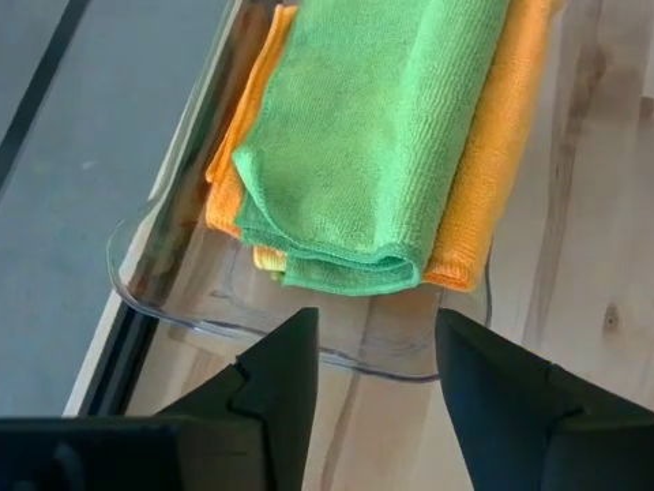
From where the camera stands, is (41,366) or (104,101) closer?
(41,366)

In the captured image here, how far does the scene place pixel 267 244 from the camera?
0.253 meters

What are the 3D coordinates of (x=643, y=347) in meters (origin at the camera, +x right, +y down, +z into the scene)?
(0.187, 0.060, 0.252)

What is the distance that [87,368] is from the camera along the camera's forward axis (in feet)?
0.933

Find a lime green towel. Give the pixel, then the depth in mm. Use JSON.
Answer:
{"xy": [368, 143], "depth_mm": 239}

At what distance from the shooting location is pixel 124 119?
4.392 ft

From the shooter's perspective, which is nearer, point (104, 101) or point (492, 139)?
point (492, 139)

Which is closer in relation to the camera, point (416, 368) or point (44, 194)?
point (416, 368)

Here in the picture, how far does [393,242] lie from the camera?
0.174 meters

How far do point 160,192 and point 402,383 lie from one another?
0.672 feet

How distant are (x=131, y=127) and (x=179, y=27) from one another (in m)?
0.357

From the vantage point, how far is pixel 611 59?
30.0 centimetres

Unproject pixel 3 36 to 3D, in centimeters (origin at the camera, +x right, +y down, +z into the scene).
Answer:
(-108.3, -70.1, 149.6)

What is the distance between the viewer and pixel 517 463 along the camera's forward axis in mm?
66

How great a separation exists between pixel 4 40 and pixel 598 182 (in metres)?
1.855

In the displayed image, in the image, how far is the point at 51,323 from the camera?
1.214 m

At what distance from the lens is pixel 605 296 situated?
26.3 centimetres

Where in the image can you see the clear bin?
(170, 278)

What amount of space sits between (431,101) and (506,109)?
3.5 centimetres
